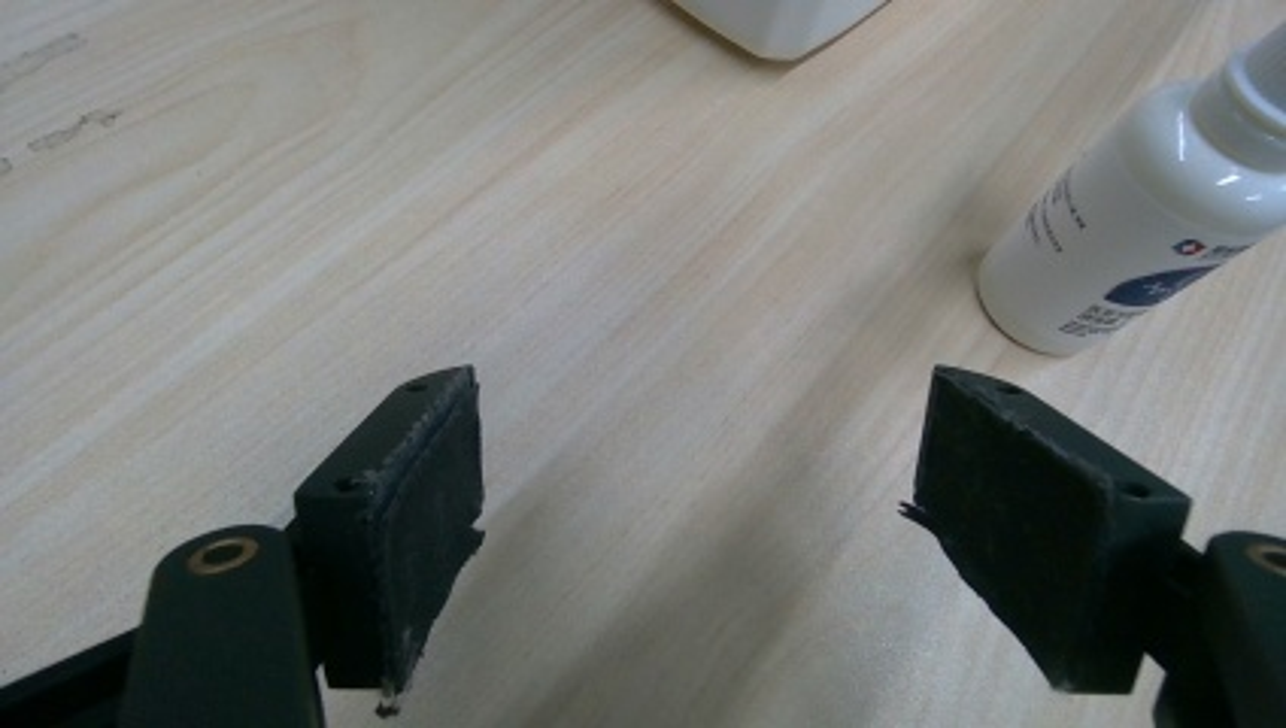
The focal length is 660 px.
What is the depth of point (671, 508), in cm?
12.2
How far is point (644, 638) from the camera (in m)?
0.112
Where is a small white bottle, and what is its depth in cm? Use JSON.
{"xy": [1132, 222], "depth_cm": 11.1}
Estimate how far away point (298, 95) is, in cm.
15.4
